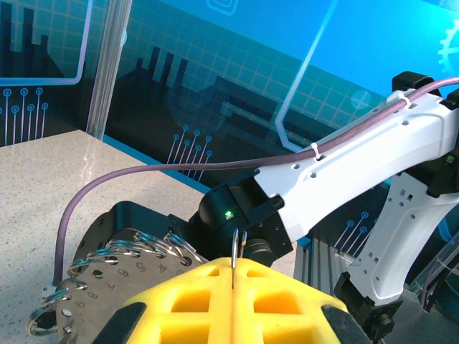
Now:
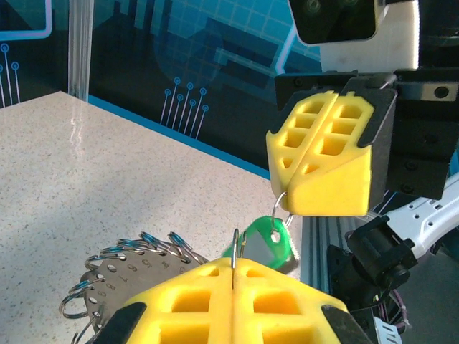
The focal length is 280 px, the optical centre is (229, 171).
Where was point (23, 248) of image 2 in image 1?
[28, 269]
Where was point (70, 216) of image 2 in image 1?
[74, 244]
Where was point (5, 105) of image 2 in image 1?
[29, 139]
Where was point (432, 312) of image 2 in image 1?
out of view
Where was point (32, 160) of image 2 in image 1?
[47, 189]
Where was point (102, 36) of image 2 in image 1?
[123, 85]
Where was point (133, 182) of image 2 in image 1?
hidden
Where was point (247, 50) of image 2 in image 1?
[250, 105]
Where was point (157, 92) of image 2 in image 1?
[166, 136]
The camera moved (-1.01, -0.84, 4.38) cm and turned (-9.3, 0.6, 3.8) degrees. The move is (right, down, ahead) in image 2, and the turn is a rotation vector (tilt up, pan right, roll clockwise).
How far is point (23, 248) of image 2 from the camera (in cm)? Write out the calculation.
Same point in image 1: (28, 269)
Lens distortion: small
Without the rotation = (28, 269) rotated by (9.3, -0.6, -3.8) degrees = (38, 233)
Shift in x = 38 - 23 = 15 px
Pixels from centre = 38 - 229 = -191 px
Depth = (focal length × move right - pixels from centre × move ahead) / shift = (280 × (-1.01) - (-191) × 4.38) / 15 = (-282.8 - (-836.58)) / 15 = 553.78 / 15 = 36.9 cm
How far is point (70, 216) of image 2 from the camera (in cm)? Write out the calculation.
Same point in image 1: (74, 244)
Lens distortion: small
Without the rotation = (74, 244) rotated by (9.3, -0.6, -3.8) degrees = (79, 207)
Shift in x = 79 - 70 = 9 px, too small to triangulate
Depth by eye ≈ 43.3 cm
